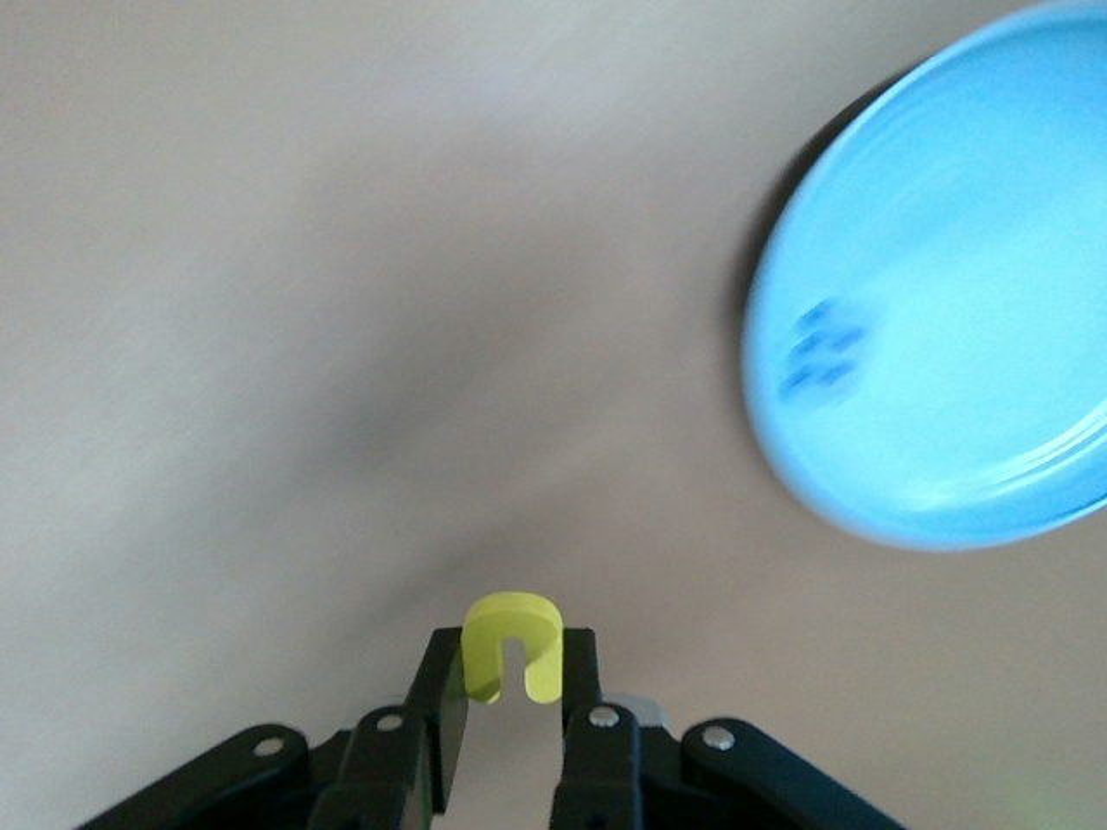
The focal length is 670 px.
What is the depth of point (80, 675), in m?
0.324
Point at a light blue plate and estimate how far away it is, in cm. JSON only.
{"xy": [924, 358], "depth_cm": 26.9}
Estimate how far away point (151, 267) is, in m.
0.247
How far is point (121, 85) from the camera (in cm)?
22.3
